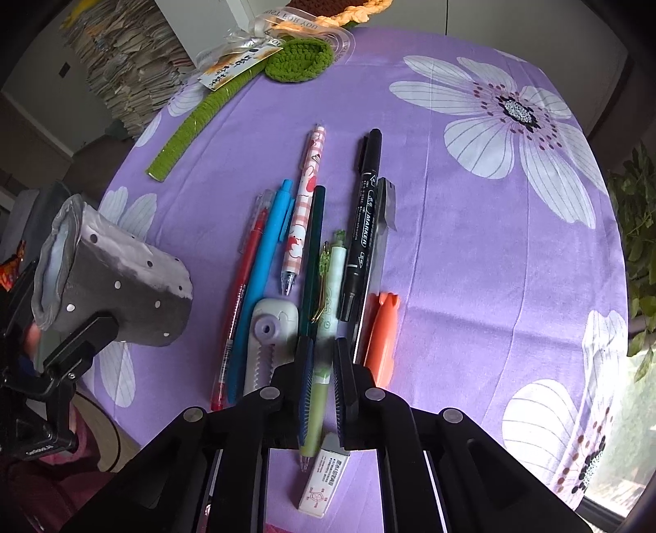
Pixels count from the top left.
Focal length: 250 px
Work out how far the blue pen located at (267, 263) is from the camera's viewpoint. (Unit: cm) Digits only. 14.5
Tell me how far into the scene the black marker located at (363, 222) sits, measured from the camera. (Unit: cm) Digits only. 13.7
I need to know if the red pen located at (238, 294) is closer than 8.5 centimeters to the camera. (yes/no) No.
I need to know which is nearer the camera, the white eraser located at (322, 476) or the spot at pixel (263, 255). white eraser located at (322, 476)
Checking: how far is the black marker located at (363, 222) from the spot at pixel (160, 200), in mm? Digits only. 188
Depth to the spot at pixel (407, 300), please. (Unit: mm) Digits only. 131
